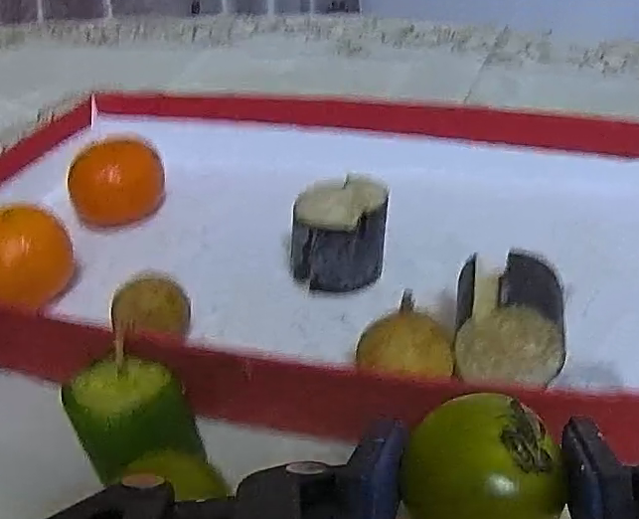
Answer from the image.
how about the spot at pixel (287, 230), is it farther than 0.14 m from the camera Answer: yes
